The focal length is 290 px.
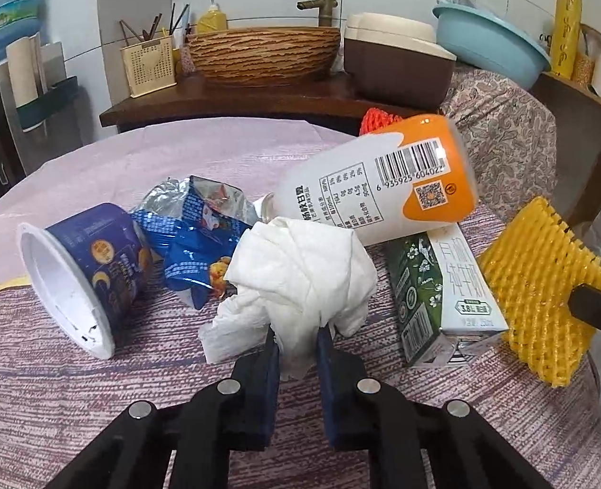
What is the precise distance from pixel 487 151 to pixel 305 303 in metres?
0.634

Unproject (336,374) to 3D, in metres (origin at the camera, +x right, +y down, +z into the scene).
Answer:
(0.011, 0.040, 0.085)

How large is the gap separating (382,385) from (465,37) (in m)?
0.763

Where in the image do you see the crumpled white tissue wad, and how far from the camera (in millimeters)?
(303, 265), 121 millimeters

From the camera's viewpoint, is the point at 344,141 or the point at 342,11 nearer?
the point at 344,141

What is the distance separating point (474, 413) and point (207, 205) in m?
0.168

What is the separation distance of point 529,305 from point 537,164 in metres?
0.659

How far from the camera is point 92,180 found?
28.2cm

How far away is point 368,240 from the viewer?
150mm

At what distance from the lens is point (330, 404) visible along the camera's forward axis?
0.238 ft

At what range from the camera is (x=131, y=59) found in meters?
0.557

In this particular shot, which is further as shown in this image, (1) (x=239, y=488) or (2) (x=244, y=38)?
(2) (x=244, y=38)

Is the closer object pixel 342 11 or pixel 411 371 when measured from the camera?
pixel 411 371

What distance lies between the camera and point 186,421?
59mm

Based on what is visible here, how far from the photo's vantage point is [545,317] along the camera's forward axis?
0.354 feet

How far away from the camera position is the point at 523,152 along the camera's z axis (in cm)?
51.2

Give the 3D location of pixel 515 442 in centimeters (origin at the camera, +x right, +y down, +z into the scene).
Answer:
(12.8, 11.5, 10.6)

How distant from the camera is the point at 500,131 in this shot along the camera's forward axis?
0.498 m
